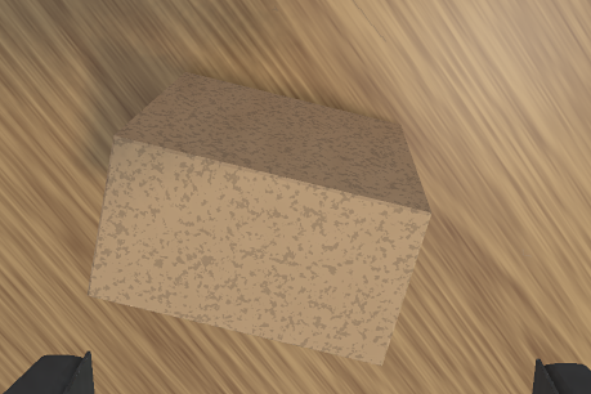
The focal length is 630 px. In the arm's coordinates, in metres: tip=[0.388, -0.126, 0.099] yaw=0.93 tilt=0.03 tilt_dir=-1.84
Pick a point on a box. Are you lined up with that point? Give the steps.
Box: pixel (262, 218)
Spot straight below the gripper: (327, 95)
Error right in the picture: about -0.017 m
Error up in the picture: about -0.015 m
Picture right, in the arm's axes = (cos(yaw), sin(yaw)) = (cos(0.93), sin(0.93)) = (0.598, 0.802)
Picture up, in the arm's axes = (-sin(yaw), cos(yaw)) = (-0.802, 0.598)
Move = error right * picture right + error up * picture up = -0.017 * (0.598, 0.802) + (-0.015) * (-0.802, 0.598) = (0.002, -0.023) m
New position = tip + move = (0.388, -0.126) + (0.002, -0.023) = (0.390, -0.149) m
Distance to move = sqrt(0.002^2 + (-0.023)^2) = 0.023 m
Lined up (within 0.02 m)? 0.023 >= 0.02, so no
